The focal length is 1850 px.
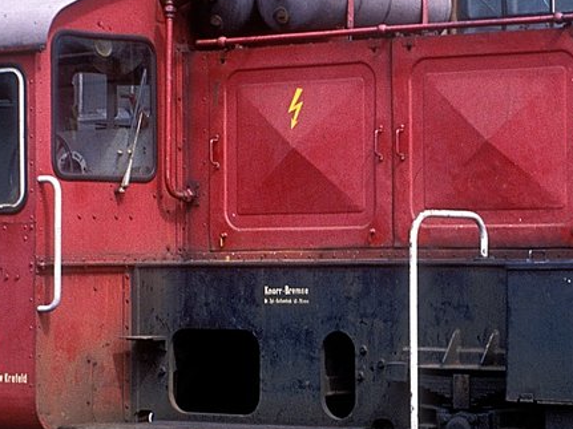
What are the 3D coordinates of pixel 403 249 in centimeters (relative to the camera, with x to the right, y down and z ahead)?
(56, 17, 884)

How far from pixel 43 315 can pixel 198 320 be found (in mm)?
743

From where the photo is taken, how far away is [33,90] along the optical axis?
891 centimetres

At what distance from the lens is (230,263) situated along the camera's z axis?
8968mm

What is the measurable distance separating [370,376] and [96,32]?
2176mm

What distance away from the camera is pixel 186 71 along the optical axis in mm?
9557

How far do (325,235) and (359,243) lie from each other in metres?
0.22

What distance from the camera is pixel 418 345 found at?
27.4 feet

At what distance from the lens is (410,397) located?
331 inches

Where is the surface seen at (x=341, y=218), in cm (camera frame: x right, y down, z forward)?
(27, 2, 910)

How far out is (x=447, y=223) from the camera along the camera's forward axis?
8.76m

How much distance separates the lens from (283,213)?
931 cm

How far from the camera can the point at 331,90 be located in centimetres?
911

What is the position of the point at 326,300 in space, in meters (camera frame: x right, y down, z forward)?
(0.19, 0.40, 8.69)

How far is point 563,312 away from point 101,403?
8.47 feet

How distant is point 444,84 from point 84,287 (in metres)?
2.02

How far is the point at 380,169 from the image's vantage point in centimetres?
895

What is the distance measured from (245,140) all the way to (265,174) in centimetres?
22
